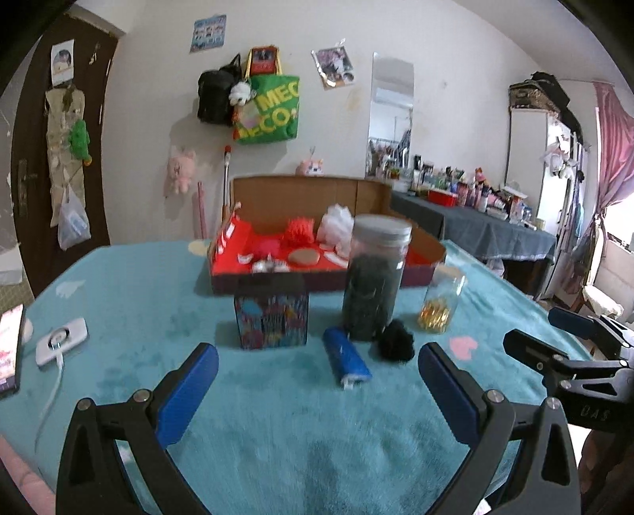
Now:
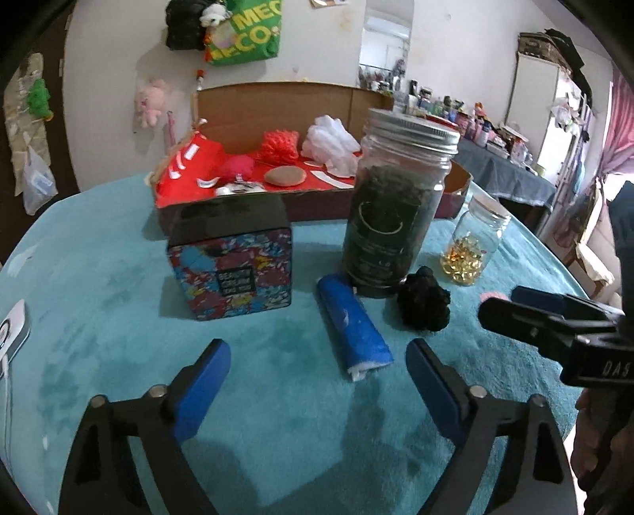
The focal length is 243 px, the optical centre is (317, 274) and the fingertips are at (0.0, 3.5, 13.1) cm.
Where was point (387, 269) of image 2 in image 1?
[369, 321]
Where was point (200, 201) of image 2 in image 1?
[244, 274]
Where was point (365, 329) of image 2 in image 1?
[354, 358]
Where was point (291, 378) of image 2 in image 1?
[303, 385]
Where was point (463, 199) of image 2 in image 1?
[434, 269]
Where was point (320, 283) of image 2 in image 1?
[326, 331]
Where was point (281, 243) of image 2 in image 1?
[302, 303]
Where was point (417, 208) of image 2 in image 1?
[383, 281]
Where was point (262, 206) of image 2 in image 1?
[290, 281]
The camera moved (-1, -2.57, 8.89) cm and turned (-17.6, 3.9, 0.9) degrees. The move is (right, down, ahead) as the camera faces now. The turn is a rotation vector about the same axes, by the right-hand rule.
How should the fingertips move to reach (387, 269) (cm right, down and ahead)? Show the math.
In image 1: (369, 321)
Lens distortion: small
Without the rotation = (369, 321) rotated by (17.6, -3.9, -0.9) degrees = (351, 245)
Disparity in x = 351 - 387 = -36 px
Pixels from centre = 351 - 317 = 34 px
Depth = (focal length * move right - pixels from centre * move ahead) / disparity = (243 * (-1) - 34 * 8.89) / (-36) = (-243 - 302.26) / (-36) = -545.26 / (-36) = 15.1 cm
Right of the camera ≈ 4.5 cm
Down from the camera ≈ -0.3 cm
Offset = (right, down, depth) - fingertips = (4.5, -0.3, 15.1) - (0.0, 3.5, 13.1) = (4.5, -3.8, 2.0) cm
If I closed now, would that point be between the fingertips? no
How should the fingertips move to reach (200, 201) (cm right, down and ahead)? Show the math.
In image 1: (244, 274)
Lens distortion: too large to triangulate
Estimated depth ≈ 13.5 cm
Right of the camera ≈ -7.3 cm
Down from the camera ≈ -4.6 cm
Offset = (right, down, depth) - fingertips = (-7.3, -4.6, 13.5) - (0.0, 3.5, 13.1) = (-7.3, -8.1, 0.4) cm
If I closed now, would that point be between the fingertips? no
